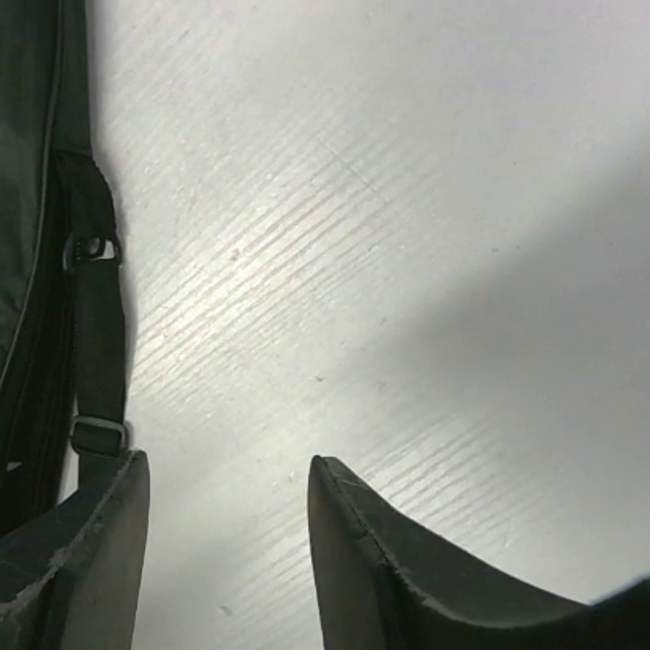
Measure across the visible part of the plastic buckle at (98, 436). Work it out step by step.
True size ≈ 2.3 cm
Endpoints: (70, 434), (126, 438)
Size in pixels = √((126 - 70)² + (438 - 434)²) = 56 px
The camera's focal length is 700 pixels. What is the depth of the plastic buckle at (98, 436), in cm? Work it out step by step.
Depth = focal length · true size / size in pixels = 700 · 2.3 / 56 = 28.7 cm
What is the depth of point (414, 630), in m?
0.061
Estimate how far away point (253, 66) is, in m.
0.223
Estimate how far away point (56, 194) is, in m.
0.232
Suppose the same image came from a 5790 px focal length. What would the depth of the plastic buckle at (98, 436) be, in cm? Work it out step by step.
Depth = focal length · true size / size in pixels = 5790 · 2.3 / 56 = 237.8 cm
